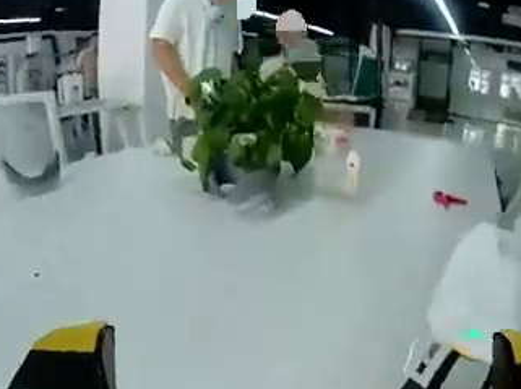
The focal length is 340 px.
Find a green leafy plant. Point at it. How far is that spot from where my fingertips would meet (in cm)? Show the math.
Where the fingertips would meet: pixel (300, 292), depth: about 12.4 cm
Green leafy plant: pixel (254, 119), depth: about 69.8 cm
Ahead = object depth - fingertip depth = 69.8 - 12.4 = 57.4 cm
Right of the fingertips: about -10.7 cm
Down from the fingertips: about -13.5 cm
Distance = sqrt(ahead^2 + right^2 + down^2) = sqrt(57.4^2 + (-10.7)^2 + (-13.5)^2) = 59.9 cm
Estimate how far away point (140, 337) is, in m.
0.31
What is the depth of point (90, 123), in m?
3.03
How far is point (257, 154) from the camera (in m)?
0.70
